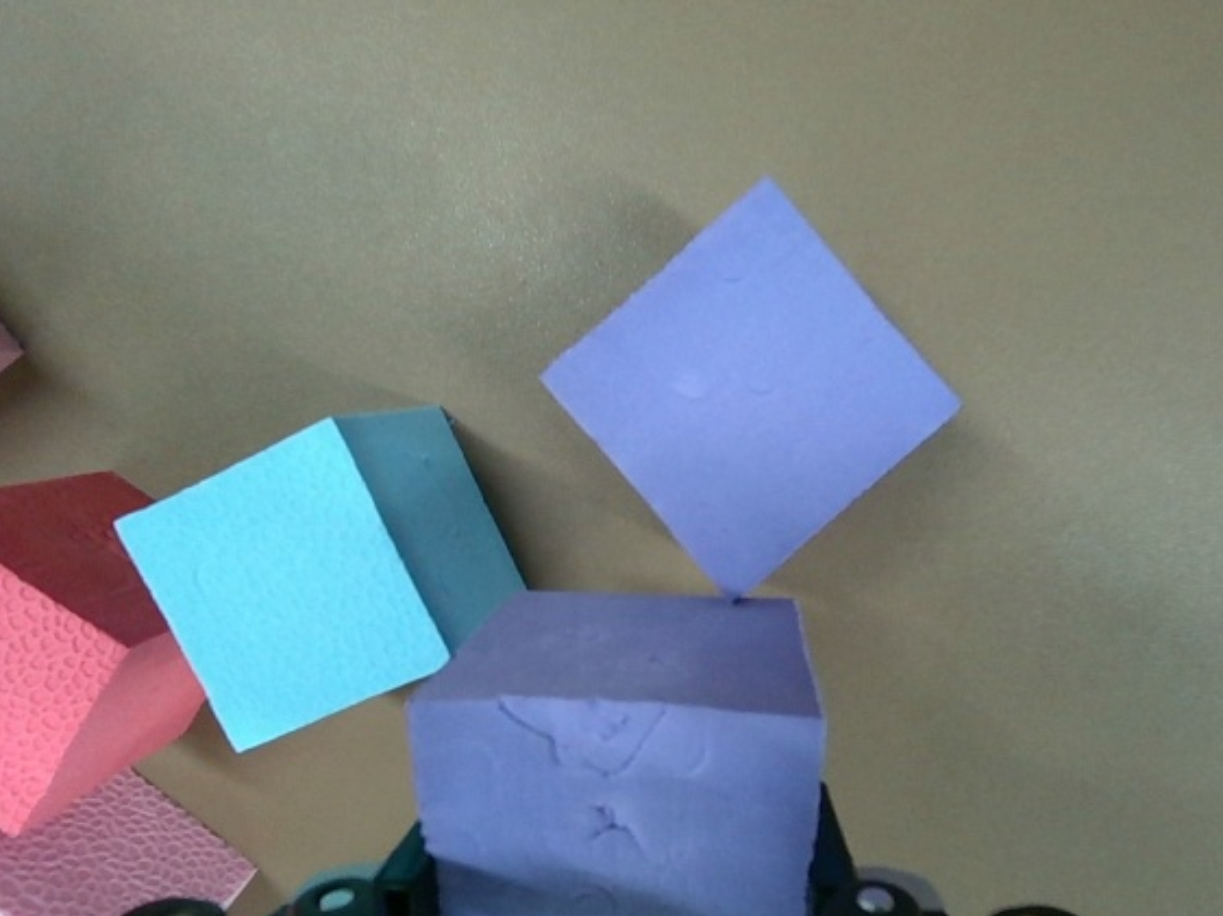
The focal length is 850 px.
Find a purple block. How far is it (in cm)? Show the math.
Position in the image: (619, 749)
Endpoints: (423, 818), (817, 818)
Apparent span = 817 - 423 = 394 px
Physical span: about 5.8 cm
Depth = focal length * physical span / apparent span = 850 * 5.8 / 394 = 12.5 cm
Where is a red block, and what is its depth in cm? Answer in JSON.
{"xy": [92, 686], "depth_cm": 19.3}
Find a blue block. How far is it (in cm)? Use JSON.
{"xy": [327, 566], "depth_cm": 18.4}
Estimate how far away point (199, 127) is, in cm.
22.8
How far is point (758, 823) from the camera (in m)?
0.121
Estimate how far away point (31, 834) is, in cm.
22.8
